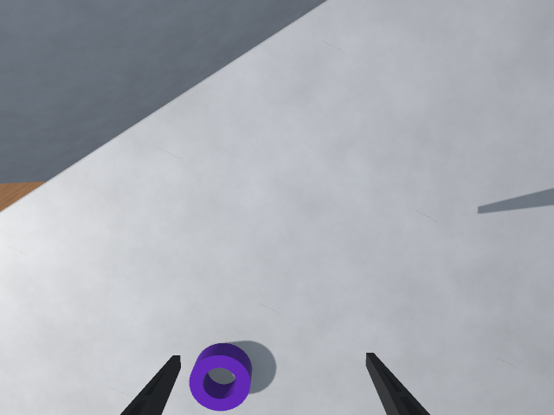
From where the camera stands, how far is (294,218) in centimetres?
27.0

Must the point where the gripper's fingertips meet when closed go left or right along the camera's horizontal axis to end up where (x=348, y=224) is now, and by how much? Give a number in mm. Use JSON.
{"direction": "right", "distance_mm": 68}

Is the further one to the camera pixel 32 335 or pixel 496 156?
pixel 32 335

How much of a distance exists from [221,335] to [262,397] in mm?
79

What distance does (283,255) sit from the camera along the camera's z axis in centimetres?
27.4

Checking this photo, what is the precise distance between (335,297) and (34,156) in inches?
34.96

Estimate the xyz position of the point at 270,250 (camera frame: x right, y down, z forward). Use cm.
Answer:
(-0.6, 4.1, 27.3)

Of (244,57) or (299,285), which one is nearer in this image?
(244,57)

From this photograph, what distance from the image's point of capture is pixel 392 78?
0.254 meters

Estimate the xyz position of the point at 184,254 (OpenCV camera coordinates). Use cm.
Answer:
(-8.8, 4.5, 27.4)

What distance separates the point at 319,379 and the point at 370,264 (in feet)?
0.423

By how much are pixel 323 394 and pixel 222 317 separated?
13.0 cm

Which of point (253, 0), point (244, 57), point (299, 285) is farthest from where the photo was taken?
point (253, 0)

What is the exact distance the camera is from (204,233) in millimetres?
271

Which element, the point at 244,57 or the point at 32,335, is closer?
the point at 244,57

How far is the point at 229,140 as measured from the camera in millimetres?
260

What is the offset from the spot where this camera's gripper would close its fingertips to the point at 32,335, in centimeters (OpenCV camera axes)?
(-24.0, 6.4, 16.7)

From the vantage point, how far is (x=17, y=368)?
0.288 metres

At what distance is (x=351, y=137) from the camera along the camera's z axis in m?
0.260

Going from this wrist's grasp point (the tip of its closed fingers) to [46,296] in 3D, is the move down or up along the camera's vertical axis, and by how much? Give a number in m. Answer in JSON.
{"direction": "down", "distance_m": 0.024}

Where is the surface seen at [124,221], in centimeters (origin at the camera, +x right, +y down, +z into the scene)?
(-14.3, 1.3, 27.0)

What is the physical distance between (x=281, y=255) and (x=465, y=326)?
195 mm

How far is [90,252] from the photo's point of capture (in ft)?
0.897

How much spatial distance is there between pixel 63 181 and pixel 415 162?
0.323 m

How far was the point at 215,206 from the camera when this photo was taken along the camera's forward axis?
268 mm

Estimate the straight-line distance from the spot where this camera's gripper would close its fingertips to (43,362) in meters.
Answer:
0.302

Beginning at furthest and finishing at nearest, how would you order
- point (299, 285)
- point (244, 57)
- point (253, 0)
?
point (253, 0) → point (299, 285) → point (244, 57)
